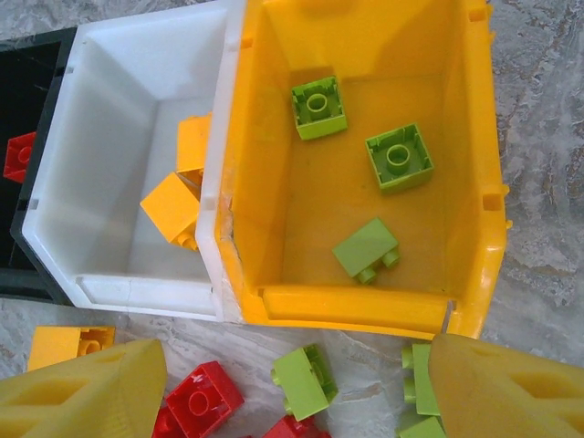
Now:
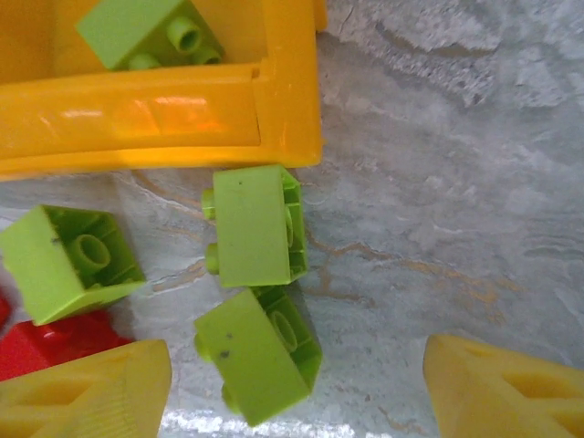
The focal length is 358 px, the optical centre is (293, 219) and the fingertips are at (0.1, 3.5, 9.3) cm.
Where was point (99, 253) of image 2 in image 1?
[319, 374]
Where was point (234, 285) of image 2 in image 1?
[426, 413]
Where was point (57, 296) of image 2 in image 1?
[312, 404]
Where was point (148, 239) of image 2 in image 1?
[340, 364]
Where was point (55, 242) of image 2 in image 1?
[311, 371]
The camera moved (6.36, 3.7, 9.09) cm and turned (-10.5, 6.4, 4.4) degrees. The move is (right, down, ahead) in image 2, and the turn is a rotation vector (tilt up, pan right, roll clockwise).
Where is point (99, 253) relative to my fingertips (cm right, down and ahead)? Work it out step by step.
In image 1: (319, 374)
Lens distortion: small
Without the rotation = (319, 374) rotated by (10.5, -6.4, -4.4) degrees = (287, 300)
Parallax in x = 287 - 99 = 188 px
Pixels from centre = 287 - 293 = -6 px
Depth = (focal length × move right - pixels from centre × move ahead) / parallax = (358 × 6.36 - (-6) × 9.09) / 188 = (2276.88 - (-54.54)) / 188 = 2331.42 / 188 = 12.4 cm
Right of the camera = (x - centre x) × depth / focal length = (99 - 293) × 12.4 / 358 = -6.7 cm
Down from the camera = (y - centre y) × depth / focal length = (253 - 219) × 12.4 / 358 = 1.2 cm
From the fingertips = (right, down, depth) - fingertips = (-6.7, 1.2, 12.4) - (0.1, 3.5, 9.3) = (-6.8, -2.3, 3.1) cm
Would the fingertips close on that exact spot? no
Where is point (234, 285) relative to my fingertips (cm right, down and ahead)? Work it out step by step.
In image 1: (426, 413)
Lens distortion: small
Without the rotation = (426, 413) rotated by (10.5, -6.4, -4.4) degrees = (385, 322)
Parallax in x = 385 - 234 = 151 px
Pixels from centre = 385 - 293 = 92 px
Depth = (focal length × move right - pixels from centre × move ahead) / parallax = (358 × 6.36 - 92 × 9.09) / 151 = (2276.88 - 836.28) / 151 = 1440.6 / 151 = 9.5 cm
Right of the camera = (x - centre x) × depth / focal length = (234 - 293) × 9.5 / 358 = -1.6 cm
Down from the camera = (y - centre y) × depth / focal length = (285 - 219) × 9.5 / 358 = 1.8 cm
From the fingertips = (right, down, depth) - fingertips = (-1.6, 1.8, 9.5) - (0.1, 3.5, 9.3) = (-1.7, -1.7, 0.2) cm
Would the fingertips close on that exact spot? maybe
